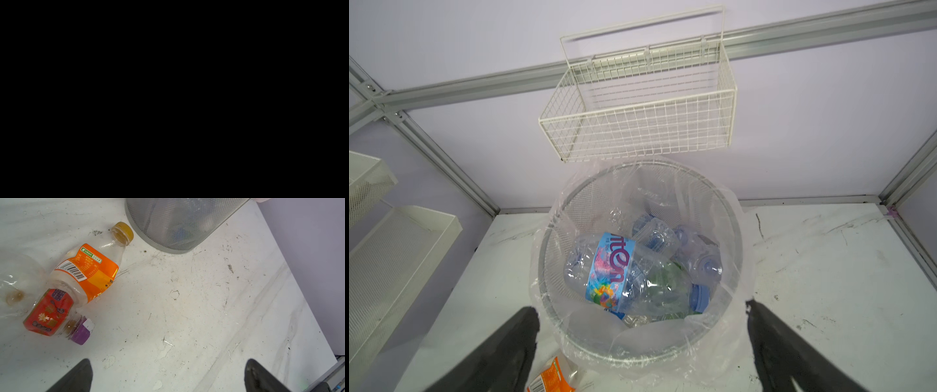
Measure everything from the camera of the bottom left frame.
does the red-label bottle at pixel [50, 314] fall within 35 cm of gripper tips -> Yes.
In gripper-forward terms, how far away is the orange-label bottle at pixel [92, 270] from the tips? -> Around 0.173 m.
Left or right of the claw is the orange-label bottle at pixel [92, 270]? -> Left.
